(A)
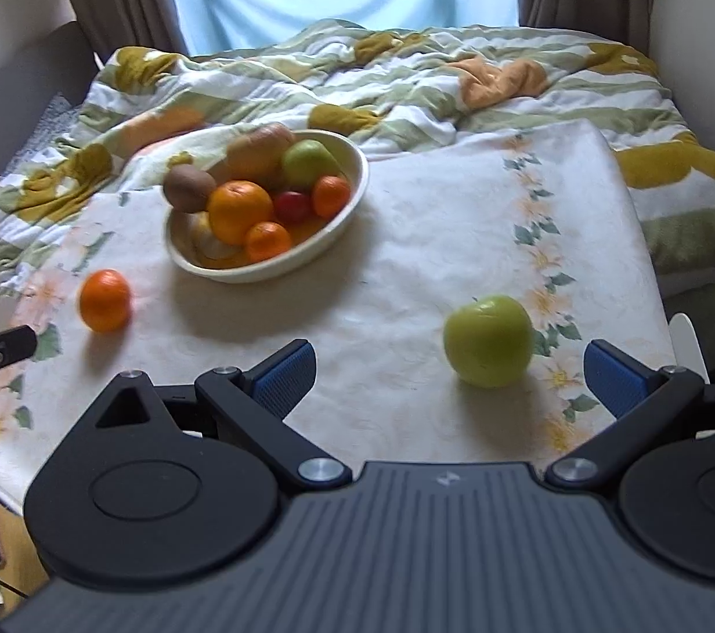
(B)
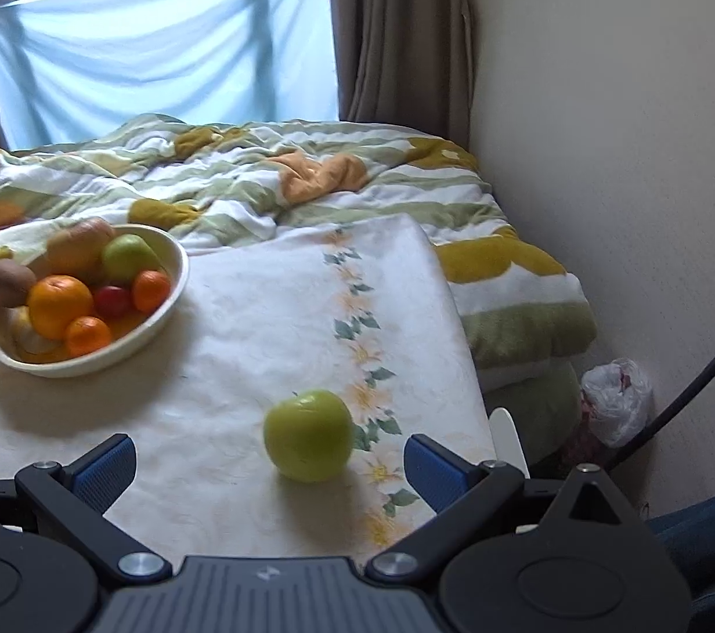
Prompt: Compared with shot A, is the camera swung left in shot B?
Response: no

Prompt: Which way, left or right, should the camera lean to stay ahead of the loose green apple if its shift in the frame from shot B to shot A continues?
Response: right

